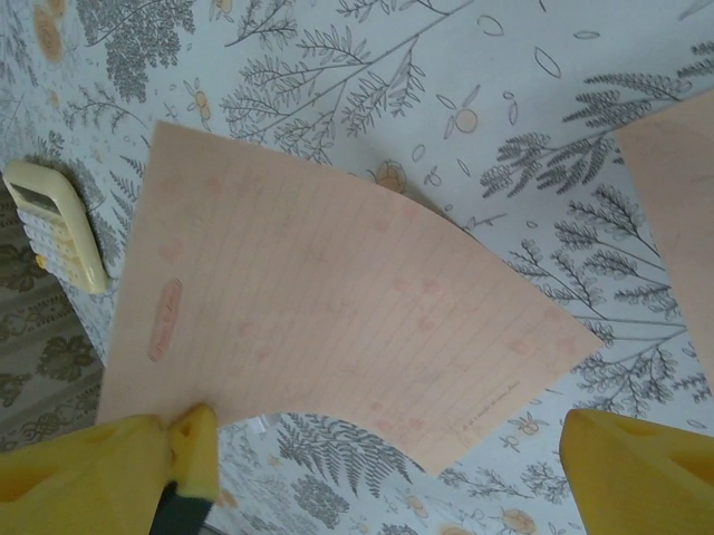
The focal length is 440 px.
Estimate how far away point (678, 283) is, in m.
0.15
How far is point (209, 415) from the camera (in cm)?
19.5
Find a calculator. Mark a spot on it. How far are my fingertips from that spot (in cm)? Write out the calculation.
Where the fingertips would meet: at (365, 433), depth ≈ 9.3 cm
Calculator: at (49, 229), depth ≈ 42.8 cm
Forward = object depth - fingertip depth = 42.8 - 9.3 = 33.5 cm
Right of the fingertips ≈ -31.0 cm
Down from the fingertips ≈ -7.4 cm
Total distance = √(forward² + right² + down²) = √(33.5² + (-31.0)² + (-7.4)²) = 46.2 cm
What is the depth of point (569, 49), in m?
0.14
